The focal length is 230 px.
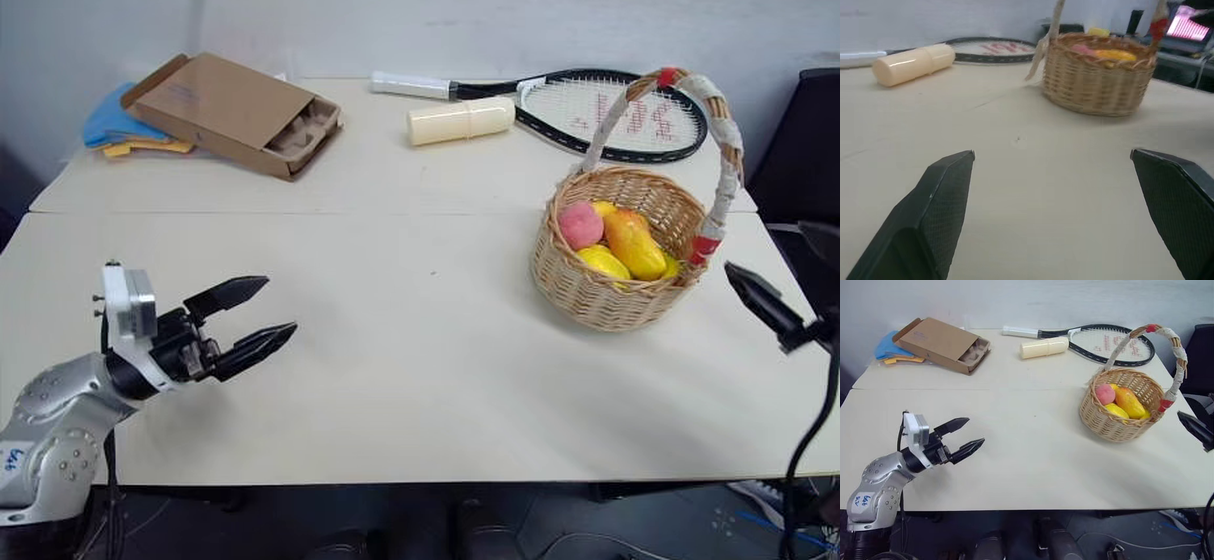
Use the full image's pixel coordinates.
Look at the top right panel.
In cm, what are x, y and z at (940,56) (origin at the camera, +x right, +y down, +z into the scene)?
(-19.0, -19.0, 51.6)

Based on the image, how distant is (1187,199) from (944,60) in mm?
550

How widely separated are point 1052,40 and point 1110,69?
13.4cm

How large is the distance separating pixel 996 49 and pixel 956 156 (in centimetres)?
73.4

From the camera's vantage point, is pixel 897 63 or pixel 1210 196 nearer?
pixel 1210 196

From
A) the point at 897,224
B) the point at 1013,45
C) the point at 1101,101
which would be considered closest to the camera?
the point at 897,224

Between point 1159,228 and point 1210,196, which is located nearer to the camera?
point 1210,196

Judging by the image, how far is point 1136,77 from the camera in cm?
36.8

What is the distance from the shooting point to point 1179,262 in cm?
7.2

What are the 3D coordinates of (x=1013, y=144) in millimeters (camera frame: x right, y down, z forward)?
(-17, 5, 312)

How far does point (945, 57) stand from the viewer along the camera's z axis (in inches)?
20.75

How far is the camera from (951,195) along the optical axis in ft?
0.245

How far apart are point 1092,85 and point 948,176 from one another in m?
0.347

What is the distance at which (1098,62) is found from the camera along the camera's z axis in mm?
359

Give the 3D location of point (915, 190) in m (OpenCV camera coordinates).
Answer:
(-0.032, 0.014, 0.066)

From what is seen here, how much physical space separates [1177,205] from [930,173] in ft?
0.254

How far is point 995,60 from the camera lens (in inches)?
24.27

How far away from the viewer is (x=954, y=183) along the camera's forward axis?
78mm

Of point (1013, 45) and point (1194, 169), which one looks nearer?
point (1194, 169)

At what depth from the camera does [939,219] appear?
6.6 centimetres

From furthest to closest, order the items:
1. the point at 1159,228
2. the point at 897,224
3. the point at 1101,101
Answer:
the point at 1101,101 > the point at 1159,228 > the point at 897,224

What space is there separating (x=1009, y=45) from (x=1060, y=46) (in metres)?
0.479

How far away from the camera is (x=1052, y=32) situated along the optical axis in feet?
1.425
